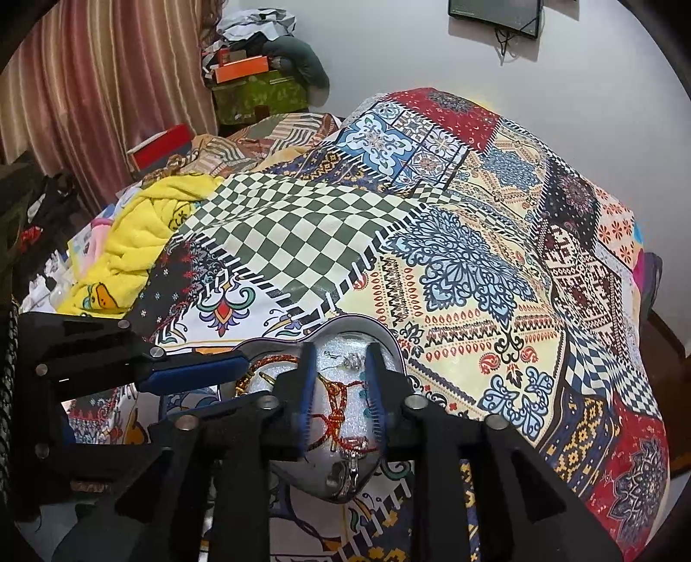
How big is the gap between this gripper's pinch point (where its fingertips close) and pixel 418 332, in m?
0.060

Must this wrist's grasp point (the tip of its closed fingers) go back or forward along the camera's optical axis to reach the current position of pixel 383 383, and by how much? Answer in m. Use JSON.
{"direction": "back", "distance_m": 0.038}

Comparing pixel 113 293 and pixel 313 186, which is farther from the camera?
pixel 113 293

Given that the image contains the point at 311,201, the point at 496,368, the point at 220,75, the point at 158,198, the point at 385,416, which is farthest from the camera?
the point at 220,75

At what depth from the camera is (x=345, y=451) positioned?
0.115 m

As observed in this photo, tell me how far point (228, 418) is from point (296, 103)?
5.691 feet

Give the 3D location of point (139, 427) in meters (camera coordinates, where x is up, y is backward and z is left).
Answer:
(-0.096, -0.125, 0.134)

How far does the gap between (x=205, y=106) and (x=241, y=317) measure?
5.818ft

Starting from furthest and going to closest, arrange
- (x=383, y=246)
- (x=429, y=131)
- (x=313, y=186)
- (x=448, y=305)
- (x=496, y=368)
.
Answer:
(x=429, y=131) > (x=313, y=186) > (x=383, y=246) > (x=448, y=305) > (x=496, y=368)

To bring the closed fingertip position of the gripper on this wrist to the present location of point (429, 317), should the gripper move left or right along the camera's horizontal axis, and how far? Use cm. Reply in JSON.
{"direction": "right", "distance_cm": 5.9}

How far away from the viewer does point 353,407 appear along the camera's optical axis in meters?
0.130

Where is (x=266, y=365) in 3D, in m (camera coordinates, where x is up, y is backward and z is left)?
(-0.045, -0.142, 0.040)

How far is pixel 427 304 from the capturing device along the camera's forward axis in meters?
0.171

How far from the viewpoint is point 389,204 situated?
23.4 cm

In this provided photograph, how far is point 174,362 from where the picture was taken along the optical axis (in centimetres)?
10.2

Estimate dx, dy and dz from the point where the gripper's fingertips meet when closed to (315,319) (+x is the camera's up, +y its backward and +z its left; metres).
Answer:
(0.013, -0.052, 0.016)

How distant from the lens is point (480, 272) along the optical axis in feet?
0.585

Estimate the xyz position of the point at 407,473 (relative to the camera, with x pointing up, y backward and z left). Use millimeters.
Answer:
(-112, -127, -42)

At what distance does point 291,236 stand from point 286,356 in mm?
103

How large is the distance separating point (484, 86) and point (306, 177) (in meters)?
1.129

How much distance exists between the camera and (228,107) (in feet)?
4.082

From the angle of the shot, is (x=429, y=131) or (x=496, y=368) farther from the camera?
(x=429, y=131)

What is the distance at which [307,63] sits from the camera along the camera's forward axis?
3.599ft

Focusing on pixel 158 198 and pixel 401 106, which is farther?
pixel 401 106

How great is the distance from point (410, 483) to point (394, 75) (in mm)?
1539

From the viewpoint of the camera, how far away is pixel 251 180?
0.318 meters

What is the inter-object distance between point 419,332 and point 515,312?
0.078 m
